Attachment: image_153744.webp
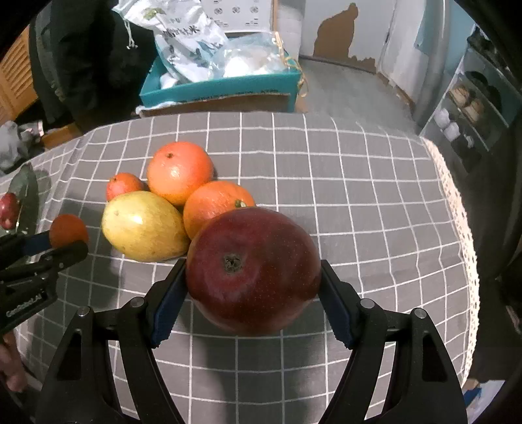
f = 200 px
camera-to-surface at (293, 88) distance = 37.3cm.
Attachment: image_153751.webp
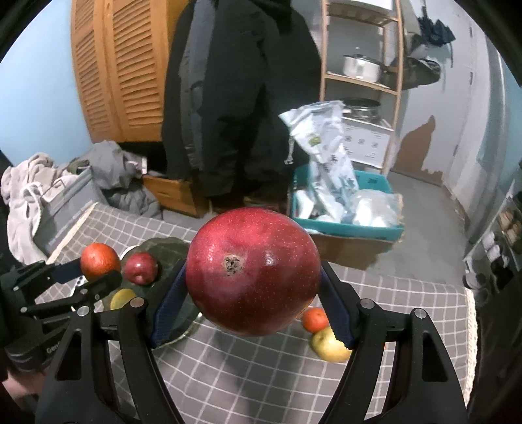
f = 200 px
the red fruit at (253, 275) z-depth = 7.7cm.
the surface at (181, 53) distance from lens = 45.8cm.
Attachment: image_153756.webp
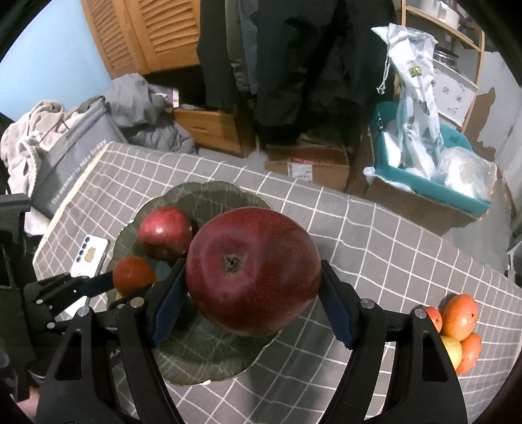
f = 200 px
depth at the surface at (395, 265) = 19.8cm.
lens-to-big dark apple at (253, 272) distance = 7.8cm.
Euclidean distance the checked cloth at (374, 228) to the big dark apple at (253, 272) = 20.7cm.
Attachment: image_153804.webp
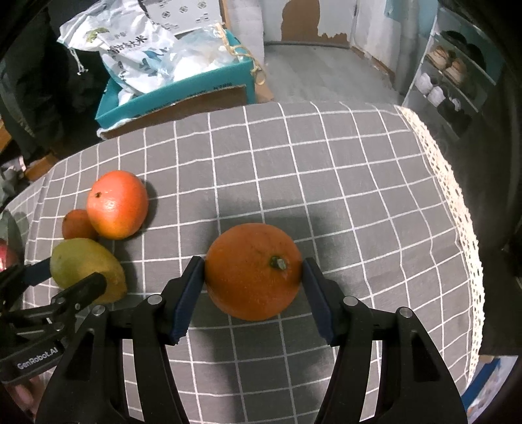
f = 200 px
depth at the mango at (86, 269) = 11.2cm.
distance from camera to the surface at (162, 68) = 32.2cm.
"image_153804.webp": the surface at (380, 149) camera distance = 18.4cm.
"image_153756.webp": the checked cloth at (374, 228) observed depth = 21.8cm.
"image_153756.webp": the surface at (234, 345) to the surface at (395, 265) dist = 21.1cm.
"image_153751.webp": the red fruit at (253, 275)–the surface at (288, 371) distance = 29.2cm.
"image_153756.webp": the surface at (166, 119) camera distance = 76.0cm.
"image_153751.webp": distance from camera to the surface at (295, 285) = 7.9cm.
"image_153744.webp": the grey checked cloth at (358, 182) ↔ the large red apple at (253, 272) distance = 19.4cm.
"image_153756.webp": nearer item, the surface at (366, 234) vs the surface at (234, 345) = The surface at (234, 345).
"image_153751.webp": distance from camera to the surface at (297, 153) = 61.2cm.
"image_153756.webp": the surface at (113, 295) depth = 17.7cm.
